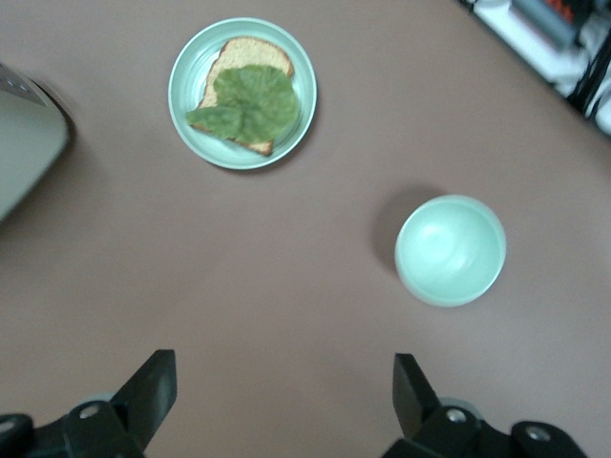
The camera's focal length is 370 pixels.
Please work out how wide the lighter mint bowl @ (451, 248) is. 5.6 inches
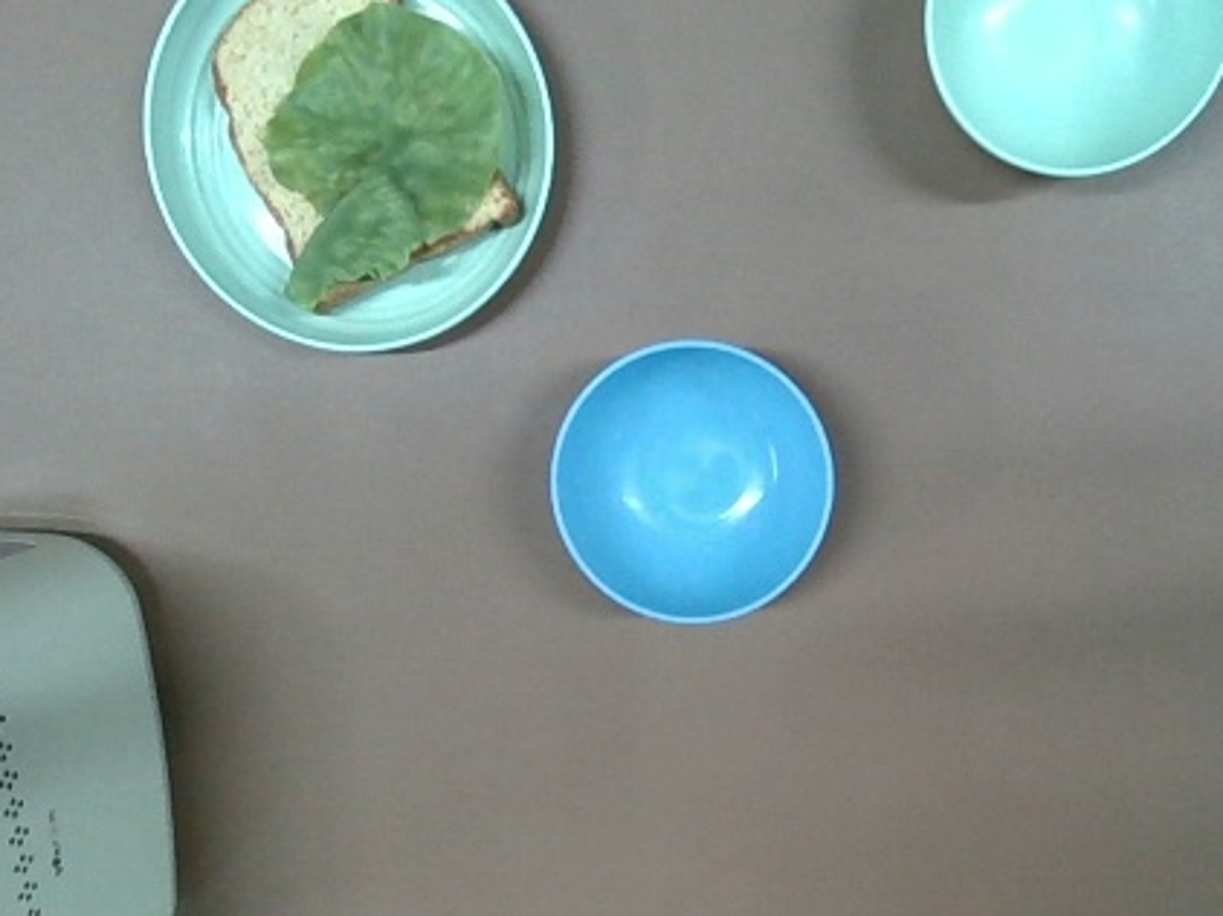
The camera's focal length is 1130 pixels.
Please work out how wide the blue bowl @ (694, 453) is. 5.4 inches
